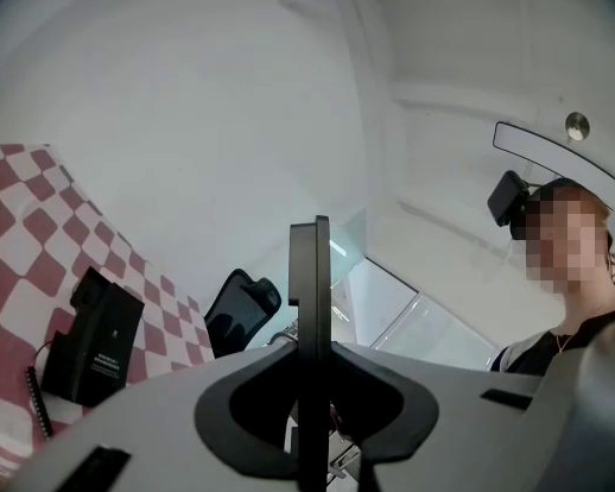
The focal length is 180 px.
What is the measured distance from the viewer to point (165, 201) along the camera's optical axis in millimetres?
856

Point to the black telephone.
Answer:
(90,335)

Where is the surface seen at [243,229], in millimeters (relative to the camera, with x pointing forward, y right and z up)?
(1220, -442, 114)

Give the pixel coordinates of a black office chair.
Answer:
(241,306)

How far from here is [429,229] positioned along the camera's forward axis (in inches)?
78.66

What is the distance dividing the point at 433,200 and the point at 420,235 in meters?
0.457

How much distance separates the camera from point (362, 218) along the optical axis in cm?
188.3

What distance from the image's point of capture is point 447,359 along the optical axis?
1.253 m

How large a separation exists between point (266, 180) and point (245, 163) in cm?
18.1

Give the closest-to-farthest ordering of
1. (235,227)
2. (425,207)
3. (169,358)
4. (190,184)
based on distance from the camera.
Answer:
(169,358) → (190,184) → (235,227) → (425,207)

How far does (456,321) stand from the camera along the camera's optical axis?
1.414 m

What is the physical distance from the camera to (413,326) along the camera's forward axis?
5.083 feet

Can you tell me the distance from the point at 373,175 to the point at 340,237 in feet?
2.420

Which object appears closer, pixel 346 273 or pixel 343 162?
pixel 343 162

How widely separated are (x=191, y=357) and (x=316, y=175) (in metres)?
1.348

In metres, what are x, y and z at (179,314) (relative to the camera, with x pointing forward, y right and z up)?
(0.490, -0.415, -0.216)

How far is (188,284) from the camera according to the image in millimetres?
1126

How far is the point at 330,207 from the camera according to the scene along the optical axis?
1.583 m

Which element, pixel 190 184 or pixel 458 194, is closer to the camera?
pixel 190 184
